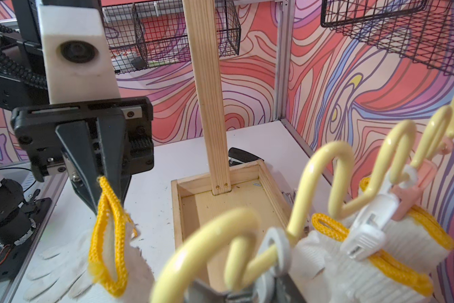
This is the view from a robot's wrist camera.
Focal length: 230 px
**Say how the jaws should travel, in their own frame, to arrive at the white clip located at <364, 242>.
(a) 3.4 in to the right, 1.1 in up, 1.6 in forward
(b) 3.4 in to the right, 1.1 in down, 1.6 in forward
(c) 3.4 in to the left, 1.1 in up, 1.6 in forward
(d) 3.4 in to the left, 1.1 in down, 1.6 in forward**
b

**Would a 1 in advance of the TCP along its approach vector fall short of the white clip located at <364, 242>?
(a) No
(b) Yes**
b

